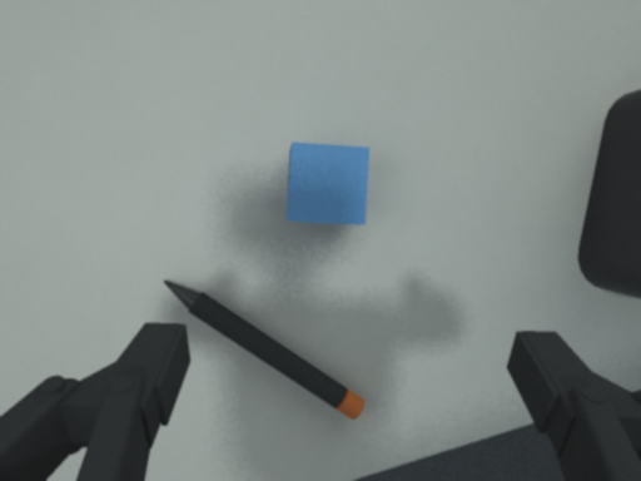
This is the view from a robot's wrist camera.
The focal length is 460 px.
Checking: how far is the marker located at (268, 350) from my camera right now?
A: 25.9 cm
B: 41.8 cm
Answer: A
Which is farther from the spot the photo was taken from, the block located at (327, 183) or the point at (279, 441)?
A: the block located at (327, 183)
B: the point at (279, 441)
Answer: B
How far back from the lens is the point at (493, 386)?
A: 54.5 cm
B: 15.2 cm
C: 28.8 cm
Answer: C
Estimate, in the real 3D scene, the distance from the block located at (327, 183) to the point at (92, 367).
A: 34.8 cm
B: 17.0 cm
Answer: B
